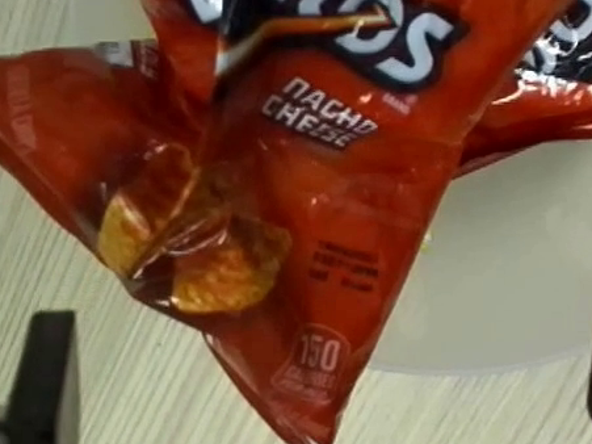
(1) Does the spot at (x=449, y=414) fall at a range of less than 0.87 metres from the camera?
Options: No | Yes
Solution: Yes
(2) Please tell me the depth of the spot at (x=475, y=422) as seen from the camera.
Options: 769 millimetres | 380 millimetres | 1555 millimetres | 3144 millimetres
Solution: 380 millimetres
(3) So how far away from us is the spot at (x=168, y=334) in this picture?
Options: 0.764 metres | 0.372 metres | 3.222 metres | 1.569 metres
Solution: 0.372 metres
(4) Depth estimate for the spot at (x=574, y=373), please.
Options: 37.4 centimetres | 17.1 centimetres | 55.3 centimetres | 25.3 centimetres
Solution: 37.4 centimetres
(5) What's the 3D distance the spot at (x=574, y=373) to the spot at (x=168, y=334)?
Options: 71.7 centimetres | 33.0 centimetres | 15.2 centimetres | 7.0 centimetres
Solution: 15.2 centimetres
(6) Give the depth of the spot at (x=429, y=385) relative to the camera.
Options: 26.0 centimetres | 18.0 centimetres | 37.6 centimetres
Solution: 37.6 centimetres
